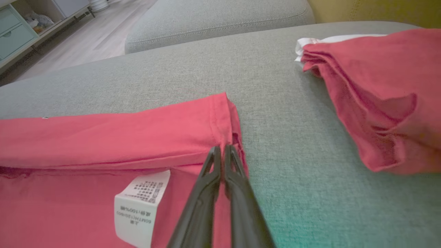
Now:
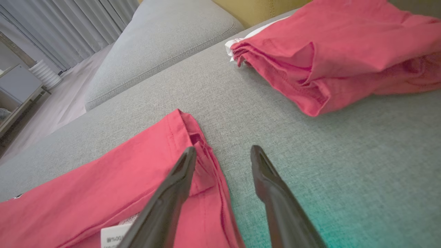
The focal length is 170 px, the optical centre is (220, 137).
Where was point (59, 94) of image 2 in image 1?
[102, 20]
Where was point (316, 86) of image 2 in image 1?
[391, 141]
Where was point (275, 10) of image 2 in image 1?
[358, 12]
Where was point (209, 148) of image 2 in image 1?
[243, 152]
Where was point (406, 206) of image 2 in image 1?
out of view
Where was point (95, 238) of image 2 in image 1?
[108, 197]
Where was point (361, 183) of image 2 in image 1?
out of view
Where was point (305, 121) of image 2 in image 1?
[355, 166]
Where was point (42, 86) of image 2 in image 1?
[88, 7]
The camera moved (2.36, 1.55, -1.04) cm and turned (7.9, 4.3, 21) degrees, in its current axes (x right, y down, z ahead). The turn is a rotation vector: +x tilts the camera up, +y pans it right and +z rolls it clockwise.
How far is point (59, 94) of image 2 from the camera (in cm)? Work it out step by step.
Same point in image 1: (102, 20)
Lens distortion: too large to triangulate
Depth by eye ≈ 209.3 cm
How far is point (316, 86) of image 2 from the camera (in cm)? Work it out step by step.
Same point in image 1: (391, 141)
Lens distortion: too large to triangulate
Depth by eye ≈ 11.4 cm
